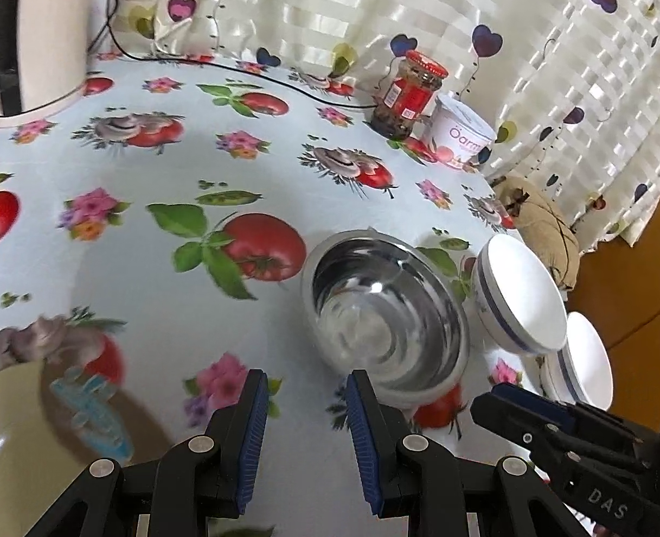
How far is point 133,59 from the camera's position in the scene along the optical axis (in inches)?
14.96

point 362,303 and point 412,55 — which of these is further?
point 412,55

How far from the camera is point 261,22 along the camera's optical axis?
39.8 centimetres

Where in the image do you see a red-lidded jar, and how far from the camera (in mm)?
(410, 94), 408 mm

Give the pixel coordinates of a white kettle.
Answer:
[36,40]

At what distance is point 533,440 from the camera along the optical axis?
122 mm

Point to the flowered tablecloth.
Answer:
[133,165]

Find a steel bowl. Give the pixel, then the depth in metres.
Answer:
[388, 311], 0.258 metres

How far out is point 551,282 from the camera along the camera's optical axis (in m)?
0.273

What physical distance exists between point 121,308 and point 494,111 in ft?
2.034

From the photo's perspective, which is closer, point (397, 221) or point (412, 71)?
point (397, 221)

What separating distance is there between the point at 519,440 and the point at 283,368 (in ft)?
0.473

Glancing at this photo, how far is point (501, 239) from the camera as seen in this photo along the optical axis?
10.43 inches

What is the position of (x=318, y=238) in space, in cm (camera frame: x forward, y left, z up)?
(27.8, 1.0, 2.5)

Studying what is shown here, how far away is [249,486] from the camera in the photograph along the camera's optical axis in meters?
0.068

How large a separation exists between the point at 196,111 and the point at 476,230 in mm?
374

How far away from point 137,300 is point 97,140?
19.3cm

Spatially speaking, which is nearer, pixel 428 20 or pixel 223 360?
pixel 223 360

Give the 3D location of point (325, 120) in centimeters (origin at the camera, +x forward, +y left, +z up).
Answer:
(42.6, 0.3, 20.2)

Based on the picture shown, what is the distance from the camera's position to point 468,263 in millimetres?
351

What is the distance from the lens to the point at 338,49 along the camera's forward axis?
467 millimetres

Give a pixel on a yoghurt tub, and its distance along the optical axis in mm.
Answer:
[461, 135], 447 mm
